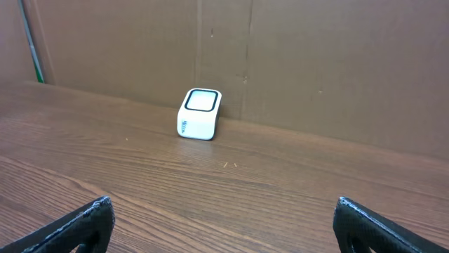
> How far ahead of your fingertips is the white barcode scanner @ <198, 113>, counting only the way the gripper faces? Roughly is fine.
0.42 m
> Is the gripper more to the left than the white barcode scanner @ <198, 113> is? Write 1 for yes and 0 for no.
0
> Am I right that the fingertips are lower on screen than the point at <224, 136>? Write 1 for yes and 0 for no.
1
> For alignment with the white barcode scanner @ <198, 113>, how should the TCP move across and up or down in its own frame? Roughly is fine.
0.06 m left; 0.12 m down
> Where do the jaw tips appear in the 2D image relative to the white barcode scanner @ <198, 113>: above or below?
below
